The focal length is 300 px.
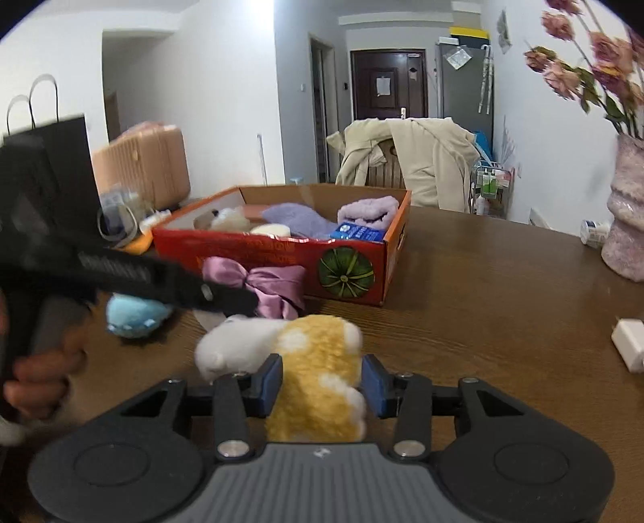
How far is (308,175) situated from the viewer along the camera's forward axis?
3.296 meters

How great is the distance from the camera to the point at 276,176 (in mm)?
2840

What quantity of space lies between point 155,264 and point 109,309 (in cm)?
21.3

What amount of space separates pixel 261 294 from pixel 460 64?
297.7 centimetres

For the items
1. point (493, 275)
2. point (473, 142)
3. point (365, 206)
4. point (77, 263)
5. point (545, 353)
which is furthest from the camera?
point (473, 142)

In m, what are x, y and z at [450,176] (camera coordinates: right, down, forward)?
(0.440, -0.399, 0.919)

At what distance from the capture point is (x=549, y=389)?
0.184m

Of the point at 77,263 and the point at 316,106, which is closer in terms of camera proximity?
the point at 77,263

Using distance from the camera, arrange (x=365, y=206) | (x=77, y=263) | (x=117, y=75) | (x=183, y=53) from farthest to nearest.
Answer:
(x=117, y=75), (x=183, y=53), (x=365, y=206), (x=77, y=263)

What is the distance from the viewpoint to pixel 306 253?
0.954ft

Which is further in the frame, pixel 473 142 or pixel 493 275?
pixel 473 142

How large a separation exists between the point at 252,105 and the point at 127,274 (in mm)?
3043

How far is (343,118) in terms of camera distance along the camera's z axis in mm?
3905

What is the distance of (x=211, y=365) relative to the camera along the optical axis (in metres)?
0.168

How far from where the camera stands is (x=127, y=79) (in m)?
2.656

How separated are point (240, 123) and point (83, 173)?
2609 mm

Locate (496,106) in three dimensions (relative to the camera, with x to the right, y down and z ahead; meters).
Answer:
(1.514, -1.615, 1.929)

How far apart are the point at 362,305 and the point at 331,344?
159mm

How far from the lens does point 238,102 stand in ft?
8.214

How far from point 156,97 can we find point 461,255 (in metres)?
4.042

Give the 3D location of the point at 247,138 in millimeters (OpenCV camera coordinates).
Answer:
(-779, -1554, 2696)

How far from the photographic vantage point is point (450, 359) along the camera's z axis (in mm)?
230

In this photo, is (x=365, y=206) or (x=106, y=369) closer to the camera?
(x=106, y=369)
